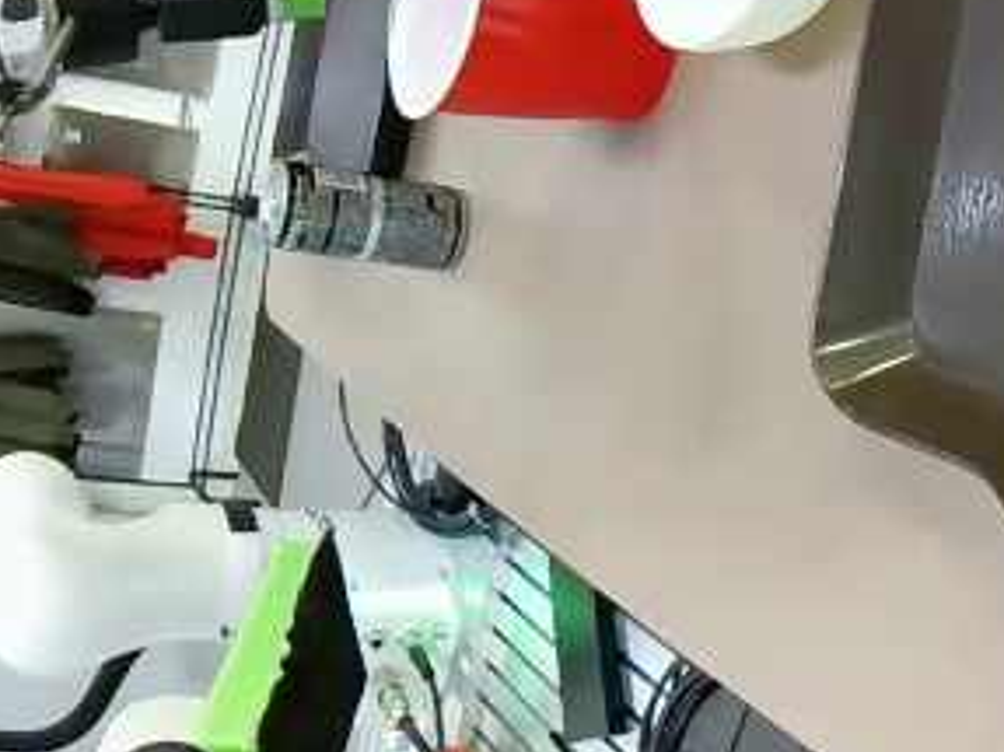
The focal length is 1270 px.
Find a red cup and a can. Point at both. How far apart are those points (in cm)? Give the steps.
Red cup: at (508, 29), depth ≈ 50.7 cm
Can: at (330, 215), depth ≈ 69.2 cm
Gap across the image ≈ 14.8 cm
Depth gap = 69.2 − 50.7 = 18.5 cm
Straight-line distance = √(gap across the image² + depth gap²) = √(14.8² + 18.5²) = 23.7 cm
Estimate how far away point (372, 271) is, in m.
0.87
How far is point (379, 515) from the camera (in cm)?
101.2
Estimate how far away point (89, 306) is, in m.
3.61
